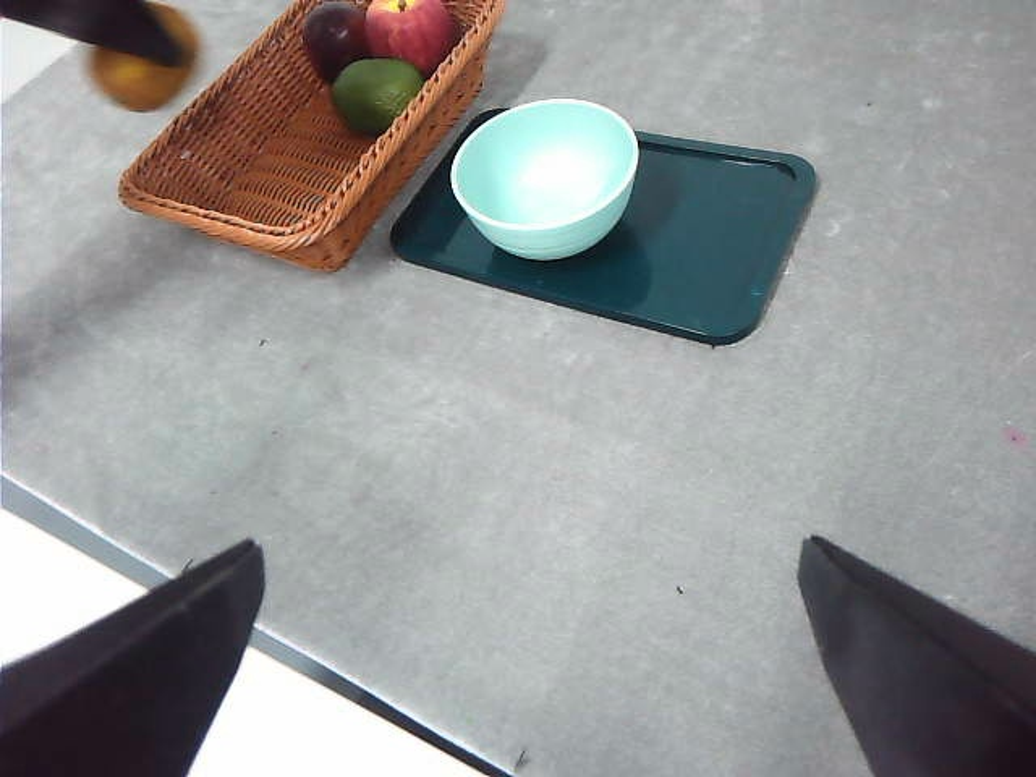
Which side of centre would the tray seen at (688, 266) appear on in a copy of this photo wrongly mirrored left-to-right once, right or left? left
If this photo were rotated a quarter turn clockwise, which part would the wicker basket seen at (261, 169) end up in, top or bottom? top
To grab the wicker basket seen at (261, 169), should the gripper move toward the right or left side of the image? left
